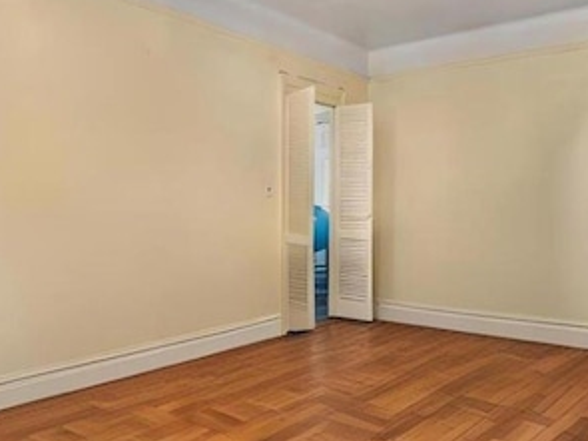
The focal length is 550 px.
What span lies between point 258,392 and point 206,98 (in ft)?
6.46

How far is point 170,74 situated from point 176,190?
29.7 inches

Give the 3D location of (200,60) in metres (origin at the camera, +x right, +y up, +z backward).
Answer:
(-0.64, 1.10, -3.76)

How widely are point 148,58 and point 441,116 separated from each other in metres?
2.58

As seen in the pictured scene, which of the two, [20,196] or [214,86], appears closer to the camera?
[20,196]

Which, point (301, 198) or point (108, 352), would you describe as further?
point (301, 198)

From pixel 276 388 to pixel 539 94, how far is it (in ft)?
9.87

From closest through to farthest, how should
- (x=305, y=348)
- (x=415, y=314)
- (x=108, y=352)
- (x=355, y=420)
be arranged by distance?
(x=355, y=420) < (x=108, y=352) < (x=305, y=348) < (x=415, y=314)

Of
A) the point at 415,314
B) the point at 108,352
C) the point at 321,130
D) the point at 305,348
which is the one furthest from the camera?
the point at 321,130

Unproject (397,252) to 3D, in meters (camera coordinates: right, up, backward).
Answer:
(0.96, -0.28, -5.08)

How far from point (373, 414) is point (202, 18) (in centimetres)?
274

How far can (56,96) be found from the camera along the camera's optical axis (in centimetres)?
300

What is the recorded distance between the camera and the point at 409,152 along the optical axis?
4.98 m

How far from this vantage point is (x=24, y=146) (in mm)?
2884

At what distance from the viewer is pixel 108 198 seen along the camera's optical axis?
3.26 metres

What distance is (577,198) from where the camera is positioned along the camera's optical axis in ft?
13.4

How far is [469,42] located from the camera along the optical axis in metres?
4.58

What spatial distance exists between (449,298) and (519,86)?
6.09 ft

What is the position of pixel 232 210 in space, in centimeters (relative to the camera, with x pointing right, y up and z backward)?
(-45, 8, -404)

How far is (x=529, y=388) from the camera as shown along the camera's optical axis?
3.16 m

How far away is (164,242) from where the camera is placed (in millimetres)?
3576

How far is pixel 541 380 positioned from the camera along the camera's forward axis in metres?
3.31

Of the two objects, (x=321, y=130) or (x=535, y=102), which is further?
(x=321, y=130)
